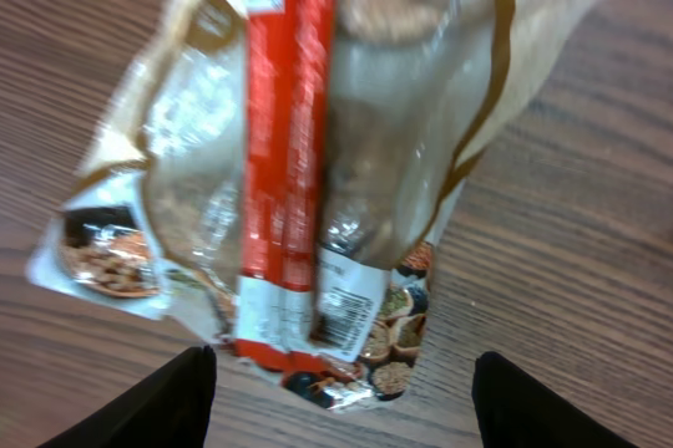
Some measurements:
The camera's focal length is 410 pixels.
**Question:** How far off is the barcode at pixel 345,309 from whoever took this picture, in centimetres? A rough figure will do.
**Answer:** 14 centimetres.

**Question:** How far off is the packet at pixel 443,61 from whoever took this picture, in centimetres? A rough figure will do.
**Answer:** 12 centimetres.

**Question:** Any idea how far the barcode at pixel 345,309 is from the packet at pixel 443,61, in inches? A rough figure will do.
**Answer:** 3 inches.

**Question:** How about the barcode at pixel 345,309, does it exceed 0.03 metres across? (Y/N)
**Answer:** N.

